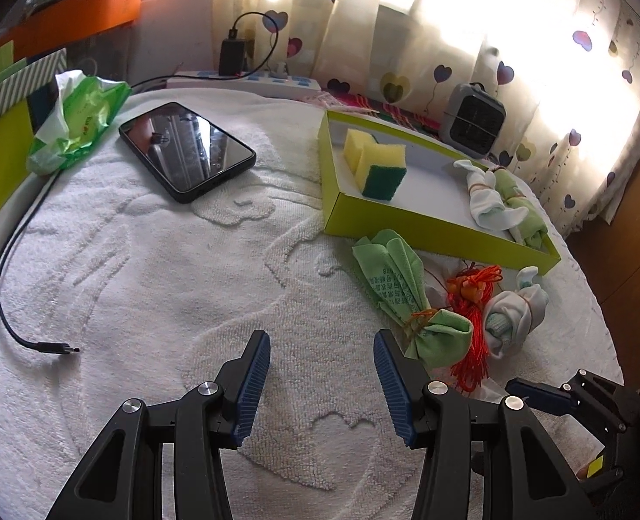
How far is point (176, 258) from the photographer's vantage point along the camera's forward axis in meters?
0.144

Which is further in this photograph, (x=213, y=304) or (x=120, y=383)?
(x=213, y=304)

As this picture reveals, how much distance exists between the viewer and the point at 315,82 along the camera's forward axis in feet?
1.306

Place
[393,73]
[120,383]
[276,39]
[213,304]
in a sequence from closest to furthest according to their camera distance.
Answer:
[120,383] → [213,304] → [276,39] → [393,73]

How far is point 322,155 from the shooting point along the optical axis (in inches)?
8.72

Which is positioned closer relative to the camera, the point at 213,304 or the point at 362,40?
the point at 213,304

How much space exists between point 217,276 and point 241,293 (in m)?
0.018

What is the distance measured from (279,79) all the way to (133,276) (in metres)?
0.395

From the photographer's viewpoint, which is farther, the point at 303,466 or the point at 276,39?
the point at 276,39

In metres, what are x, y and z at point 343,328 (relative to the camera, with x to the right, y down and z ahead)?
(0.013, 0.038, 0.145)

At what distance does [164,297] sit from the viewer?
12.7 cm

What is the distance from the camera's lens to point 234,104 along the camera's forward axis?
0.964 ft

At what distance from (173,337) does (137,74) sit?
567mm

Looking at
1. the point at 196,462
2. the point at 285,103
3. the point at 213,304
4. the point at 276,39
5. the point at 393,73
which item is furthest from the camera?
the point at 393,73

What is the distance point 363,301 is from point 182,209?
136mm

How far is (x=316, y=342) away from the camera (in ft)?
0.445

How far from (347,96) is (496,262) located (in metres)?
0.424

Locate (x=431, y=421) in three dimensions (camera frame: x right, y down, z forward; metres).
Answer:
(0.033, 0.048, 0.065)

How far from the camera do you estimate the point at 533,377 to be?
0.152m

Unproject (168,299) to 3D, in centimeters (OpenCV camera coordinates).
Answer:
(-8.2, 2.1, 12.7)

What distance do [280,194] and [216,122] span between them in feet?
0.427

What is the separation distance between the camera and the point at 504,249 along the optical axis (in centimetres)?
19.5

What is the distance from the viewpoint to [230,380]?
0.260 feet
